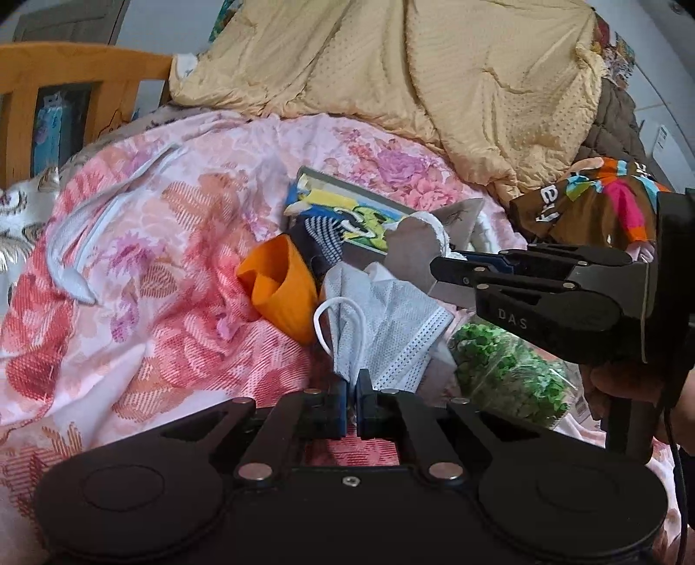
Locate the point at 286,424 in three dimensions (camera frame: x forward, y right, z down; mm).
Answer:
(80, -17, 33)

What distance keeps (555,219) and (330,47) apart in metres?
0.728

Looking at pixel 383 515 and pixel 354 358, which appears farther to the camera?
pixel 354 358

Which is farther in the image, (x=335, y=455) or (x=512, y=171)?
(x=512, y=171)

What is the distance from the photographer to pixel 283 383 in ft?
0.527

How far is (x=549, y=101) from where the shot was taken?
705mm

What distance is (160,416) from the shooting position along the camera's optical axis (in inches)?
4.54

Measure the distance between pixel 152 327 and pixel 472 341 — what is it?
25.3 cm

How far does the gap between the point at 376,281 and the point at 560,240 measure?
0.638 metres

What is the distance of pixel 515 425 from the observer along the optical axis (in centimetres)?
7.6

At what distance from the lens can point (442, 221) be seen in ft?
1.340

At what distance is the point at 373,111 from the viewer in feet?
2.217

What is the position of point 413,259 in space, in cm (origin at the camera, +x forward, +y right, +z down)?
(23.7, 4.6, -3.0)

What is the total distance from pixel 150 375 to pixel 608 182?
2.975 feet

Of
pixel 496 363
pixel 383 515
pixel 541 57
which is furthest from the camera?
pixel 541 57

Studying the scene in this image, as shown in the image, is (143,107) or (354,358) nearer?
(354,358)

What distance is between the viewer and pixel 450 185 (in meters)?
0.709

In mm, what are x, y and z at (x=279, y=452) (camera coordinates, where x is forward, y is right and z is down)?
(66, -16, 34)

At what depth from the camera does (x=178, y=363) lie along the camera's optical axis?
0.475 ft

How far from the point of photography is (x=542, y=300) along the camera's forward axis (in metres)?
0.145

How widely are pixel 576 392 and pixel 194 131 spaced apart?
0.532 metres

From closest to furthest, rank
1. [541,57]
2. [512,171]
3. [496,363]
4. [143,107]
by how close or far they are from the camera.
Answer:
[496,363] → [143,107] → [512,171] → [541,57]

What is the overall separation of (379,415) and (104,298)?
125 mm
